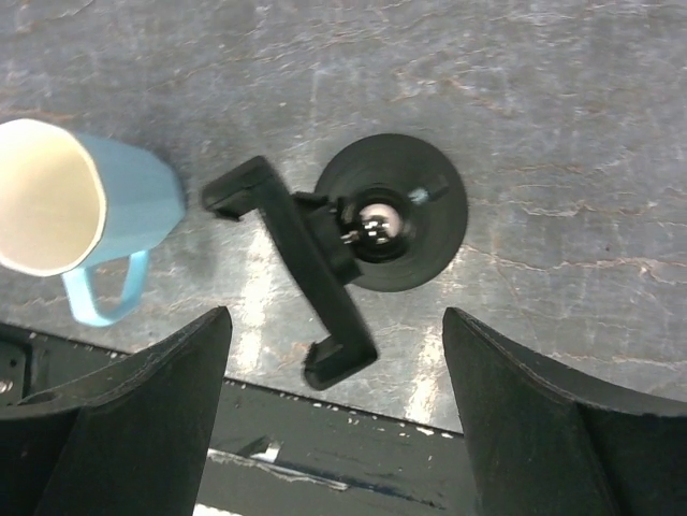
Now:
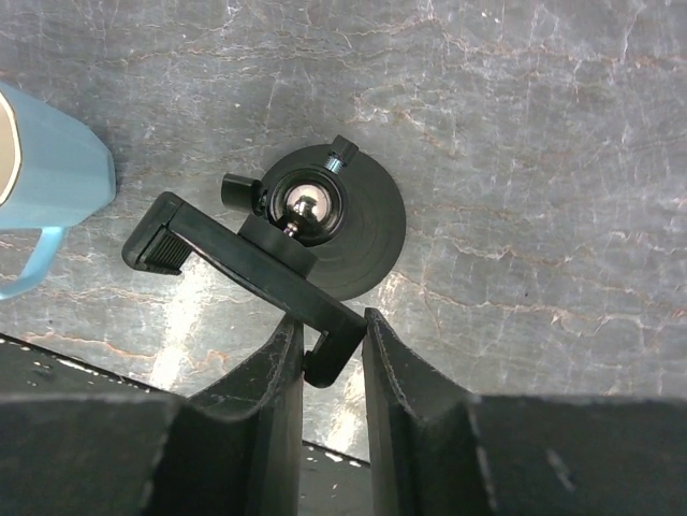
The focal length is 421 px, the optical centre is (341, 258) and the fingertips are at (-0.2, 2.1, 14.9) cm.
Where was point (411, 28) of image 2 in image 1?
out of view
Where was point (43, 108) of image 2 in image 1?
[113, 146]
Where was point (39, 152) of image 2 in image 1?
[118, 190]
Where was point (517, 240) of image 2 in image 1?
[591, 193]
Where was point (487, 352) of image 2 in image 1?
[571, 313]
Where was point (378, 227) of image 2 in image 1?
[438, 207]
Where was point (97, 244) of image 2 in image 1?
[177, 259]
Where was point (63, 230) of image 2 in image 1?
[148, 252]
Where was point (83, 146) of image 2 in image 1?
[151, 174]
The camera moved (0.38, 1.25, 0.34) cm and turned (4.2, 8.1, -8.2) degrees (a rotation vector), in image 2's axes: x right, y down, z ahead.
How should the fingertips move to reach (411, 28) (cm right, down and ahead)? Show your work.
Match in image 1: out of view, so can't triangulate
Depth: about 30.3 cm
Right of the camera: about 5.1 cm
Down from the camera: about -16.7 cm
Offset = (right, down, depth) - fingertips = (5.1, -16.7, 30.3) - (-0.2, 2.1, 14.9) = (5.3, -18.8, 15.4) cm
Would the fingertips close on that exact spot? no
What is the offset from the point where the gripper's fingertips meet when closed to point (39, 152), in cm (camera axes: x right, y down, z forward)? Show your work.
Match in image 1: (118, 190)
Lens distortion: small
Without the rotation = (118, 190) rotated by (-4.2, -8.1, 8.2) degrees = (50, 179)
Disparity in y = 179 - 152 = 27 px
Pixels from centre = 179 - 258 = -79 px
Depth = (focal length * move down - pixels from centre * move ahead) / disparity = (421 * 1.25 - (-79) * 0.34) / 27 = (526.25 - (-26.86)) / 27 = 553.11 / 27 = 20.5 cm
Right of the camera: about -14.9 cm
Down from the camera: about -5.3 cm
Offset = (right, down, depth) - fingertips = (-14.9, -5.3, 20.5) - (-0.2, 2.1, 14.9) = (-14.7, -7.4, 5.6) cm
Would the fingertips close on that exact spot? no
